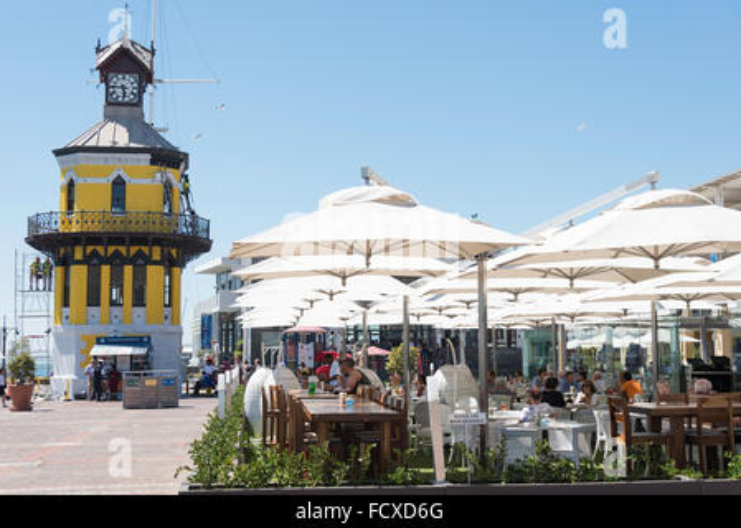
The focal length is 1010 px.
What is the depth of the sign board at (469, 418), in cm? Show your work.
Endpoints: (450, 418), (487, 418)
Real size ≈ 38.0 cm
Size in pixels = 487 − 450 = 37 px
Depth = focal length × real size ÷ size in pixels = 1010 × 38.0 ÷ 37 = 1037.3 cm
